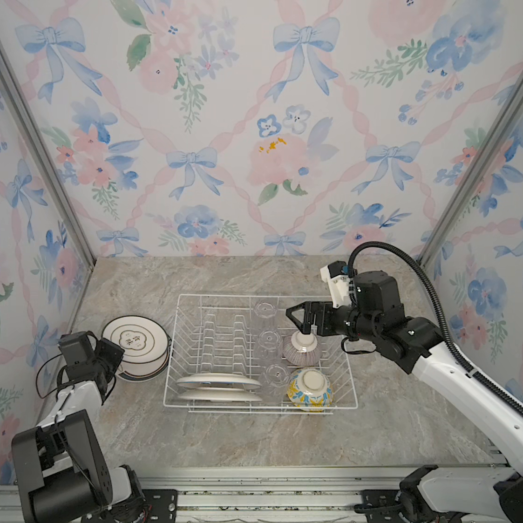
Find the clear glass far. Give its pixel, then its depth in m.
(264, 309), 0.961 m
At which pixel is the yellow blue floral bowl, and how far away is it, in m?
(309, 390), 0.852 m
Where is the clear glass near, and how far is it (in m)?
(268, 381), 0.817 m
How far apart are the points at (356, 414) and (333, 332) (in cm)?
32.8
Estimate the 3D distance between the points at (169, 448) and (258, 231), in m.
0.710
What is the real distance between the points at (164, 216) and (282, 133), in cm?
44.2
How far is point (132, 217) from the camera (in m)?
1.119
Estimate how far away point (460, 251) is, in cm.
107.1
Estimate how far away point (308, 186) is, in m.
1.036
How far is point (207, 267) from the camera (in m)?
1.211
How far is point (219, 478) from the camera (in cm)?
82.0
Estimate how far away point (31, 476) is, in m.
0.429
